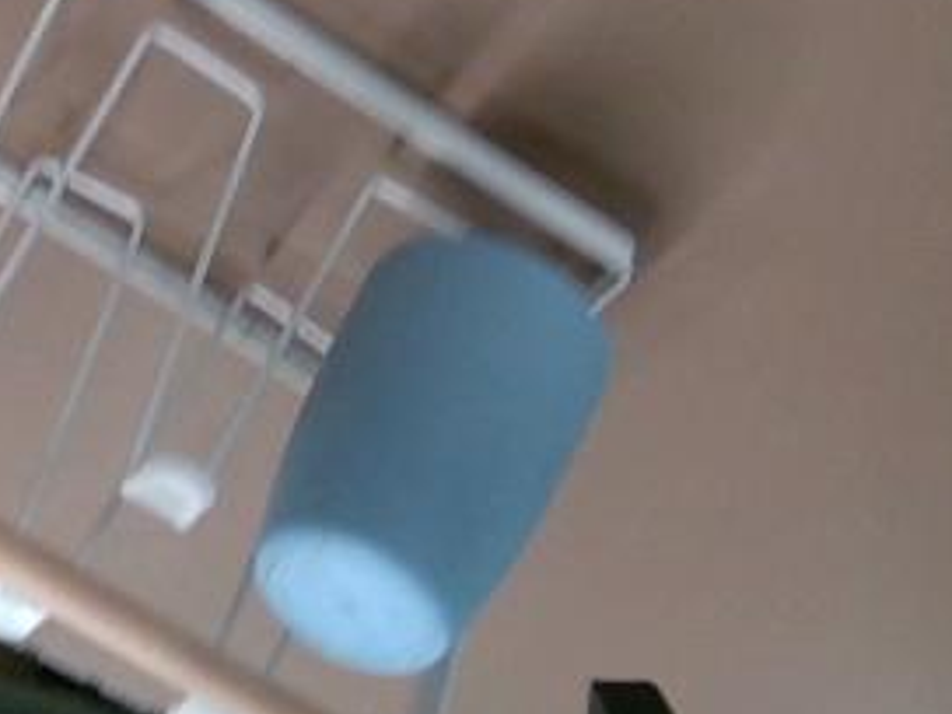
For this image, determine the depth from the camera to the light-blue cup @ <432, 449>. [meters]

Its depth is about 0.331 meters.

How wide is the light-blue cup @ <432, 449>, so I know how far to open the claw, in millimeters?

Probably around 67 millimeters.

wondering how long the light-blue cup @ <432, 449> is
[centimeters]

Roughly 11.9 centimeters.

